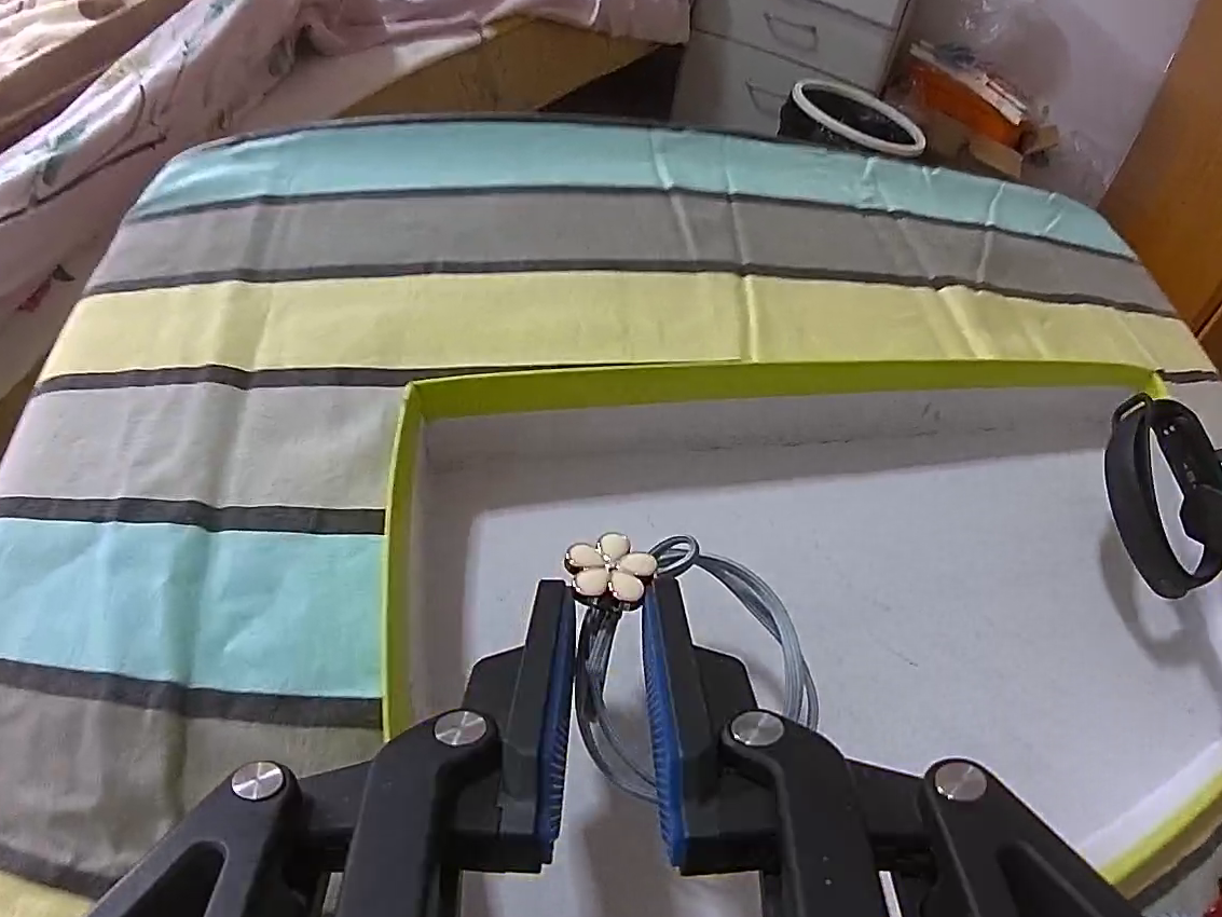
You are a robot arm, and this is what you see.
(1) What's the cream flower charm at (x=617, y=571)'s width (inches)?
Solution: From the image, the width of the cream flower charm at (x=617, y=571) is estimated at 0.7 inches.
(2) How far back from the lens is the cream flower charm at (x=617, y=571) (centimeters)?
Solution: The estimated depth of the cream flower charm at (x=617, y=571) from the camera is 12.3 centimeters.
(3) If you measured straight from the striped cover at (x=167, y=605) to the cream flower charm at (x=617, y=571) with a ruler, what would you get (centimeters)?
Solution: The distance separating the striped cover at (x=167, y=605) and the cream flower charm at (x=617, y=571) is roughly 11.6 centimeters.
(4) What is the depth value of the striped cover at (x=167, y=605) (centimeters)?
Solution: The camera is separated from the striped cover at (x=167, y=605) by 13.7 centimeters.
